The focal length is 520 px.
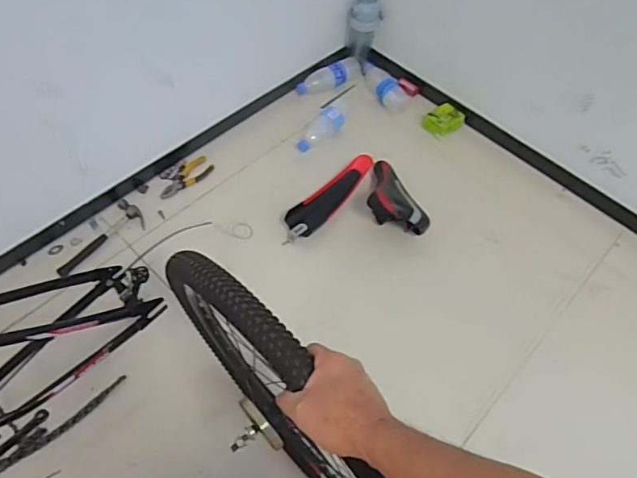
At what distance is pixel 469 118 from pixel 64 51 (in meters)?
1.031

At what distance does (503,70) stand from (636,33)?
321mm

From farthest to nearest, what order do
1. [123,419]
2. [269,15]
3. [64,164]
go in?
[269,15] > [64,164] > [123,419]

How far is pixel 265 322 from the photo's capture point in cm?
55.8

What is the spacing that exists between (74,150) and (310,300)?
615 mm

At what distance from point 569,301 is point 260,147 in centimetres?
84.9

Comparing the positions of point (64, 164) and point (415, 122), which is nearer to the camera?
point (64, 164)

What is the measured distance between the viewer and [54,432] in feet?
3.126

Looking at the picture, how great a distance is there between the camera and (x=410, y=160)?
4.522 feet

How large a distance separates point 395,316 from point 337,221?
0.853 feet

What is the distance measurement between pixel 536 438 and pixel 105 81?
115.9 centimetres

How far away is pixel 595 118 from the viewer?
126.2cm

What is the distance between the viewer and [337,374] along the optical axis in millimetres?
520

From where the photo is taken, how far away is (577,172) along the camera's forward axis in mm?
1350

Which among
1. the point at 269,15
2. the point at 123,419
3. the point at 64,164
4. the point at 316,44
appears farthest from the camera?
the point at 316,44

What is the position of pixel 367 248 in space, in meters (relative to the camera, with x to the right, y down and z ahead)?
(0.116, 0.023, 1.256)

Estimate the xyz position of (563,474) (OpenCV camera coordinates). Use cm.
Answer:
(50.6, 48.9, 112.8)

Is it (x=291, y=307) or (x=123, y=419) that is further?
(x=291, y=307)

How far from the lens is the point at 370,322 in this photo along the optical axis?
1.226 m

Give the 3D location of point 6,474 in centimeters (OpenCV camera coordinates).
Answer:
(-54.7, 41.2, 90.4)

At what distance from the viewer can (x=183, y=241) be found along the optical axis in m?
1.185

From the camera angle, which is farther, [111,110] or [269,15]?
[269,15]

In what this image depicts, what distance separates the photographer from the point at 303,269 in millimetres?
1217
